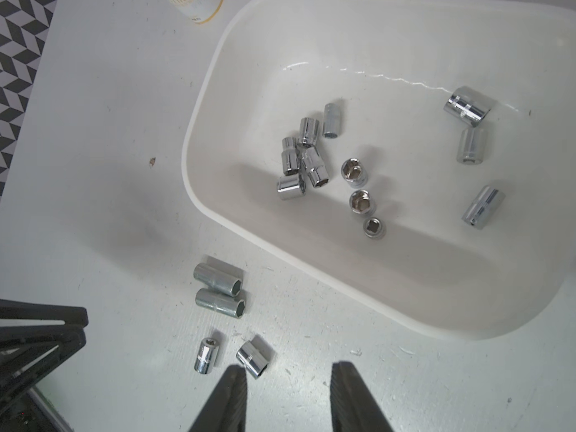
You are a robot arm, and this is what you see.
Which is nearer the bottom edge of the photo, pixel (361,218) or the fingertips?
The fingertips are nearer the bottom of the photo than pixel (361,218).
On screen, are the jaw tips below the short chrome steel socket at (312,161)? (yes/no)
Yes.
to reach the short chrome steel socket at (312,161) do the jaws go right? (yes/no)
Yes
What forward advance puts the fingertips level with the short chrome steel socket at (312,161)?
I'd say 16.2 centimeters.
